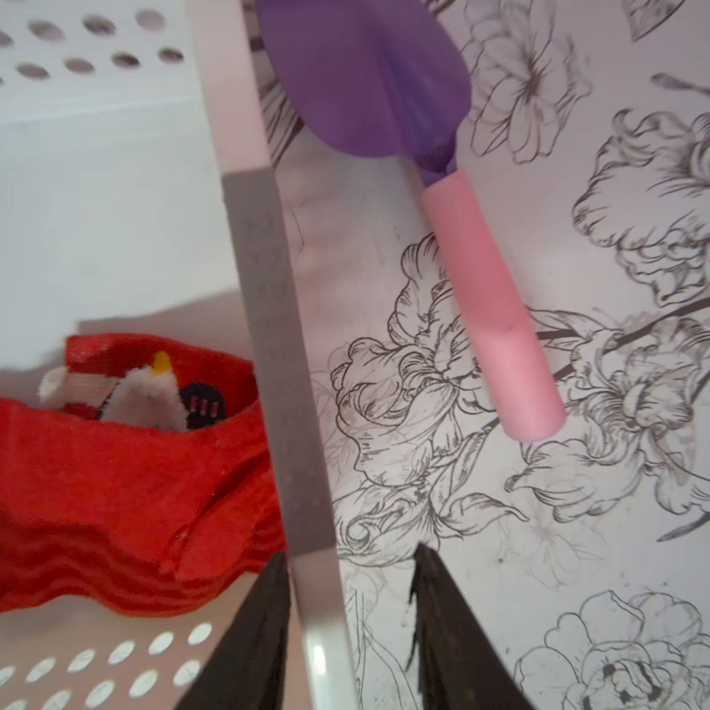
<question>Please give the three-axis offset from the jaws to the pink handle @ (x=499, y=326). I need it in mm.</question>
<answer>Right: 53 mm, up: 29 mm, forward: 73 mm</answer>
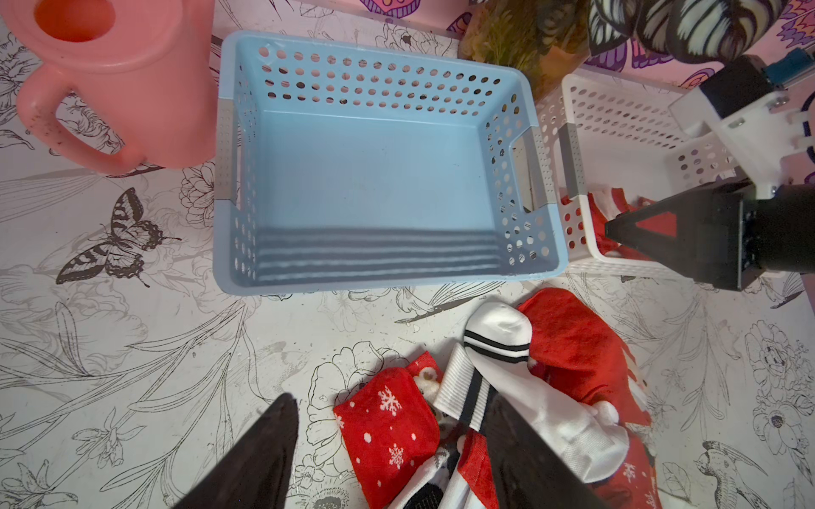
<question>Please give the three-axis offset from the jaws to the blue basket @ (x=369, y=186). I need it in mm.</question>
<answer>Left: 27 mm, up: 1 mm, forward: 256 mm</answer>
